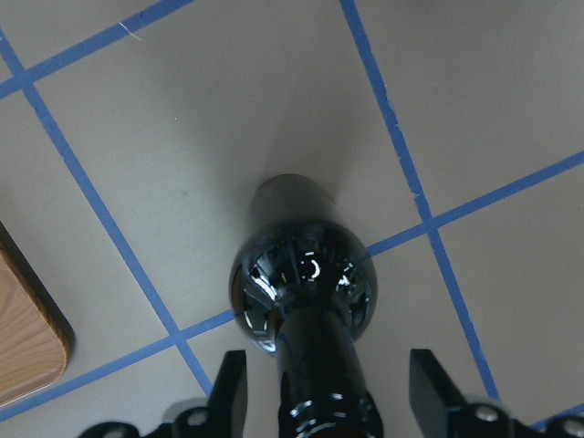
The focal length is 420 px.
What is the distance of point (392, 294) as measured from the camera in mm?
373

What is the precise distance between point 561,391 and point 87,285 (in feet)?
1.484

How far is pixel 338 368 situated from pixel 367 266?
8.1 cm

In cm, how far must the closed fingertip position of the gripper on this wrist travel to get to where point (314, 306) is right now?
2.5

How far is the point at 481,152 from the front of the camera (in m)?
0.343

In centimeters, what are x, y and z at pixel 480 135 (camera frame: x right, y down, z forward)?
(14.9, -6.8, 34.0)

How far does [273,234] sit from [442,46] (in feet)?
0.722

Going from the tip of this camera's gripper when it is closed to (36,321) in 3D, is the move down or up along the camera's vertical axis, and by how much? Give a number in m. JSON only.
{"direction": "down", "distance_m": 0.029}

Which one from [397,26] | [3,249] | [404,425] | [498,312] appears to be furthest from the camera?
[404,425]

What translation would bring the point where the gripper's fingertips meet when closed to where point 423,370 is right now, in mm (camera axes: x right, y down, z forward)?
(29, -9, -23)

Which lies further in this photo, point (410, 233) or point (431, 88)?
point (410, 233)

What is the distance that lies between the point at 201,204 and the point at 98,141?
91 mm

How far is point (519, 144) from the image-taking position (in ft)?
1.126

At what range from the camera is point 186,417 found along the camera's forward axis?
11.0cm

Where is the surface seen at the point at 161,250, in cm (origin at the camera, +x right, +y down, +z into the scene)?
(-11.0, 2.5, 35.1)

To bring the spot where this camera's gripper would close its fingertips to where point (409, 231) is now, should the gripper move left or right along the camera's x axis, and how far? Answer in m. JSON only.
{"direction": "right", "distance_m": 0.085}

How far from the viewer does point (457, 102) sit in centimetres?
33.2

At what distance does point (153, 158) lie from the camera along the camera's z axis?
0.331 metres

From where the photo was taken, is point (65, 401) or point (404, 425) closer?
point (65, 401)

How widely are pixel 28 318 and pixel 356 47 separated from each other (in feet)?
1.141

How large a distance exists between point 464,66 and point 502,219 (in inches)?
5.16

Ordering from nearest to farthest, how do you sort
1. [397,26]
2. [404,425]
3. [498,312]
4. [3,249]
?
[397,26] → [3,249] → [498,312] → [404,425]

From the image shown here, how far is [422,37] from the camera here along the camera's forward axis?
1.042 ft

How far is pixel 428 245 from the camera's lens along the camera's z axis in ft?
1.189

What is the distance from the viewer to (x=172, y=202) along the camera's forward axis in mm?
341

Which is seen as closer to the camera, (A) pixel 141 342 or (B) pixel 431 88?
(B) pixel 431 88

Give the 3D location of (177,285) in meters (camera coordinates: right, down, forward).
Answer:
(-0.100, 0.055, 0.360)
